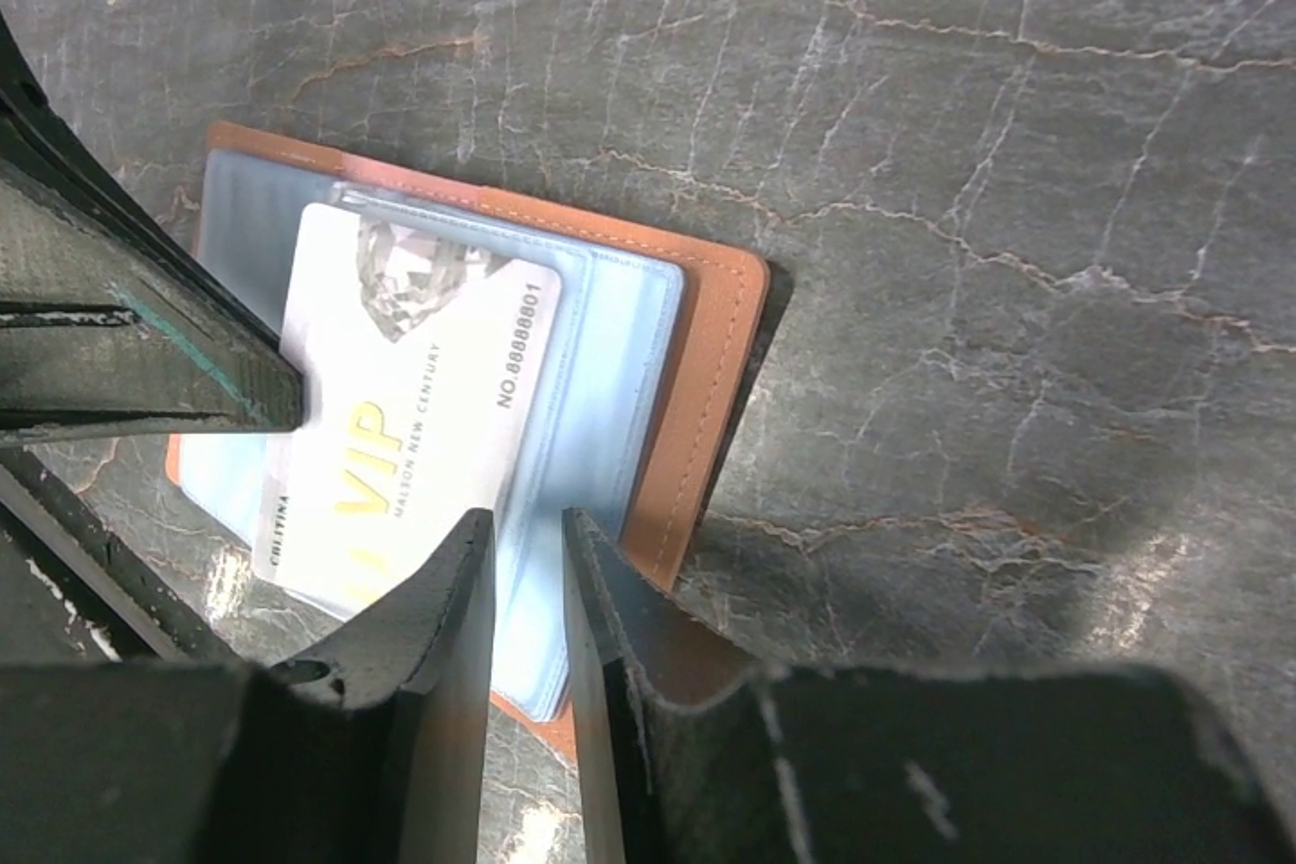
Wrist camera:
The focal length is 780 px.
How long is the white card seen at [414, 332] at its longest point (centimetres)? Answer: About 8.5 cm.
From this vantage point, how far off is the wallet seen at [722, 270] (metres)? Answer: 0.139 m.
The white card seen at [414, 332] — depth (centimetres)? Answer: The depth is 15.6 cm.
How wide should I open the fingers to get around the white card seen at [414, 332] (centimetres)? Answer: 4.6 cm wide.
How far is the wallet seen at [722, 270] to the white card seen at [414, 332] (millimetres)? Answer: Just about 61 mm.
